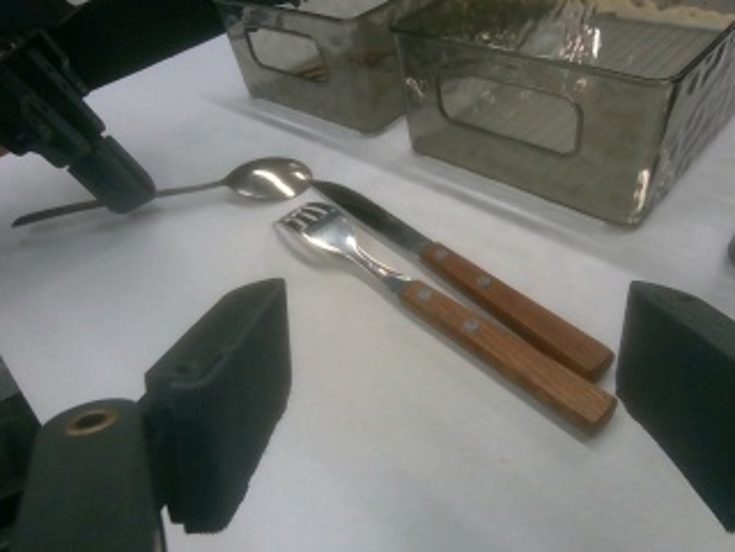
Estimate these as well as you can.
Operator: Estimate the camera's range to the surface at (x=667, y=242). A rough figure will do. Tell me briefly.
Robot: I'd say 226 millimeters.
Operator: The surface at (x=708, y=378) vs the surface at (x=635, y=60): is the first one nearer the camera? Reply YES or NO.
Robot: YES
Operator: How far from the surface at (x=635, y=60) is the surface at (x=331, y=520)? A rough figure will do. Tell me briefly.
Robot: Looks like 370 millimeters.
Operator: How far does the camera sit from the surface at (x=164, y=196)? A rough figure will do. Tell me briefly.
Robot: Its depth is about 333 millimeters.
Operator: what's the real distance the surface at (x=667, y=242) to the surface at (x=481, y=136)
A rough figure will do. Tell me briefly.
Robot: It's about 108 millimeters.
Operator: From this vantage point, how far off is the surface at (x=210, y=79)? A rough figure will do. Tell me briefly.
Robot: That's 460 millimeters.
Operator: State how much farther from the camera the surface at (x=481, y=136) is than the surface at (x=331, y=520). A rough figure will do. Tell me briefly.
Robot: Depth difference is 98 millimeters.
